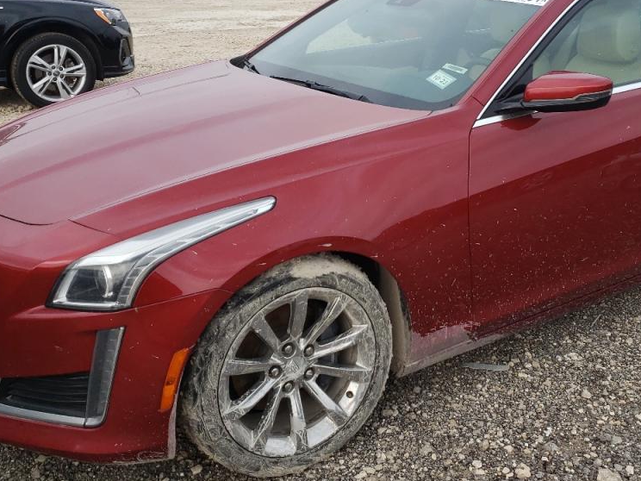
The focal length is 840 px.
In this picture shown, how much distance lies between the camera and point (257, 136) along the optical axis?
2870 mm

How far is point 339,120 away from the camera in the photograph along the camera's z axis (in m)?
2.94

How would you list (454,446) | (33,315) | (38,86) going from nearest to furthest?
1. (33,315)
2. (454,446)
3. (38,86)

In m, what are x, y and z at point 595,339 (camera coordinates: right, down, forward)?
(1.22, 0.44, 3.64)

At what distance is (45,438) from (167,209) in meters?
0.74

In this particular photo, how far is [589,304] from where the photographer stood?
3425 mm

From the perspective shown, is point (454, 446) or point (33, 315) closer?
point (33, 315)

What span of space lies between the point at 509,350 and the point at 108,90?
2.13 meters

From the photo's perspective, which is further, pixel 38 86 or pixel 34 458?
pixel 38 86

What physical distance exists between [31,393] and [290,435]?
0.80 m

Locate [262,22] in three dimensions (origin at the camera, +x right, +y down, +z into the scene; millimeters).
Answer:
(-1002, -3781, 14576)

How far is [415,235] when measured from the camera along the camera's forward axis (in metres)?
2.78

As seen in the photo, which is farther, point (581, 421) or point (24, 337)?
point (581, 421)

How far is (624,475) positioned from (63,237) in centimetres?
194

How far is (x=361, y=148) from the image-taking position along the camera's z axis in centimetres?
275

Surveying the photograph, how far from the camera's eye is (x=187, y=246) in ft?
8.00

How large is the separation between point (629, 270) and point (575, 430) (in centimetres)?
80

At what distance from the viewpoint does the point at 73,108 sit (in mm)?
3566

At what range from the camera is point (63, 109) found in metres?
3.58

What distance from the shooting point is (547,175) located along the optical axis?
3.01 meters

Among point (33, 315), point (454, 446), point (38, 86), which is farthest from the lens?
point (38, 86)

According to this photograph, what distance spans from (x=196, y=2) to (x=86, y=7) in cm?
1047

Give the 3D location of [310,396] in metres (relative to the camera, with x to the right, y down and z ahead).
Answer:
(-0.03, 0.53, 2.91)
